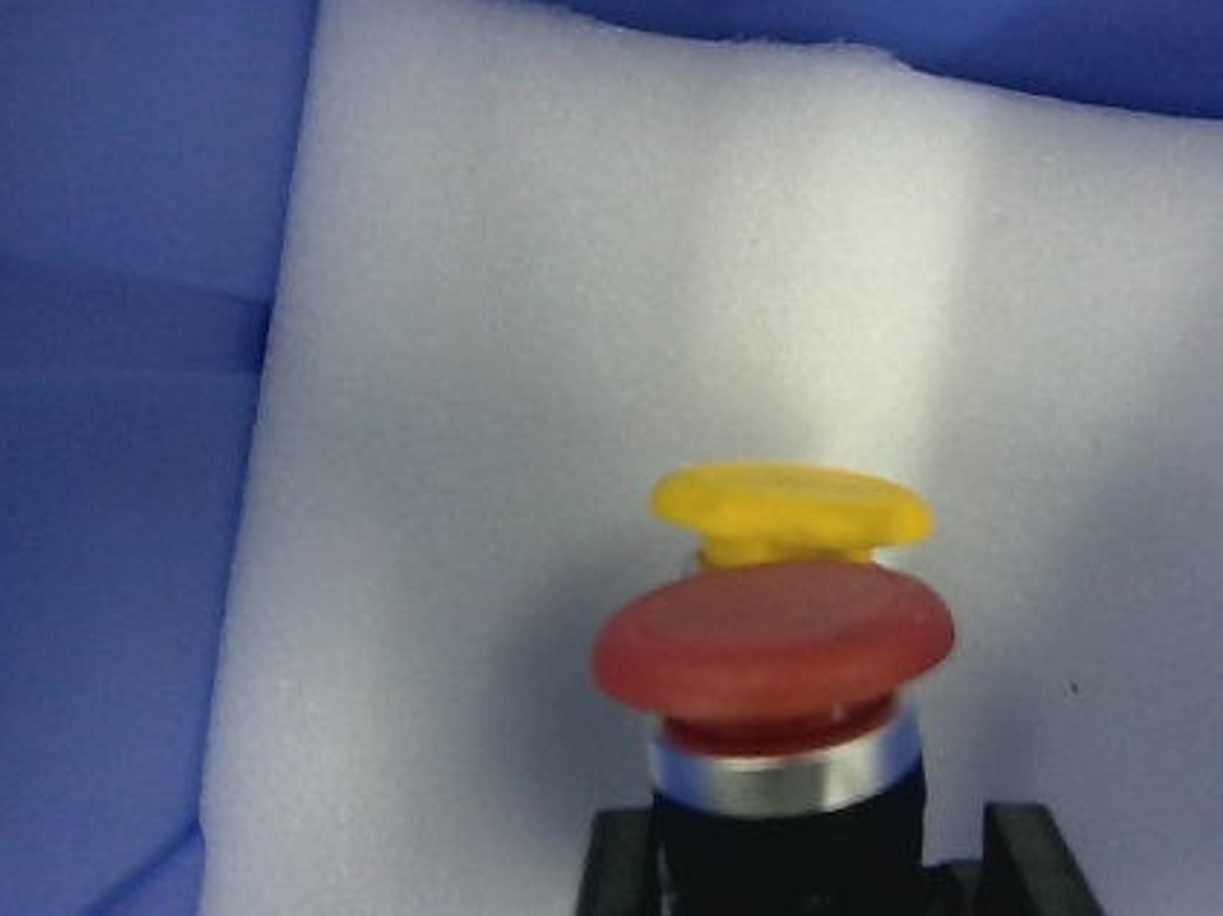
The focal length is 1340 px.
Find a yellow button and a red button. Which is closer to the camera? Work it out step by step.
Yellow button: pixel (761, 515), depth: about 17.5 cm
Red button: pixel (756, 654), depth: about 14.3 cm
Compare the depths: 14.3 < 17.5
Closer to the camera: red button
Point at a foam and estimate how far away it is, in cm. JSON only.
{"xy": [594, 258], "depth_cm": 20.9}
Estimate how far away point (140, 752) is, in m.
0.186
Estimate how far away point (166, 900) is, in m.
0.197
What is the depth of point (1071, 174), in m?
0.210
